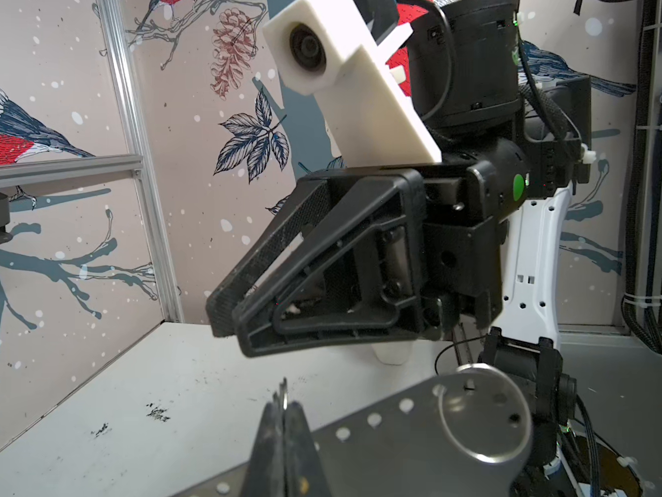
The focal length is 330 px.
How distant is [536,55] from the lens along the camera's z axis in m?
0.60

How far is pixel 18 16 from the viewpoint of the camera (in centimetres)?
53.4

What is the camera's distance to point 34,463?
47.2 centimetres

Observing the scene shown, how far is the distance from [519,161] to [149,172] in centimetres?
84.7

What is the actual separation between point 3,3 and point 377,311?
0.85 metres

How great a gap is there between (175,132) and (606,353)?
0.95 meters

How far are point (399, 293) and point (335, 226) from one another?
0.04 m

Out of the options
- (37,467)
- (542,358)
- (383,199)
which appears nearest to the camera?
(383,199)

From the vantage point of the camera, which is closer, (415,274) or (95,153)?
(415,274)

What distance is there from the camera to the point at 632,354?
646 mm

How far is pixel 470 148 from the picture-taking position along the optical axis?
0.21 meters

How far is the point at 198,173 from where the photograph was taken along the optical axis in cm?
78.9

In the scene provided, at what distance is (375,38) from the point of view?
5.29 inches

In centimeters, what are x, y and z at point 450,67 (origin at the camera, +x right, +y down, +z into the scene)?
(6.2, -9.0, 18.4)

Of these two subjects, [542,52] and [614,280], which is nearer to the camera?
[542,52]

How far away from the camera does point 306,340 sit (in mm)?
129

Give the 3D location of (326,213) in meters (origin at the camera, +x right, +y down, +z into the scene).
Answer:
(-0.003, -0.016, 0.164)

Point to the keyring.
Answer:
(530,420)
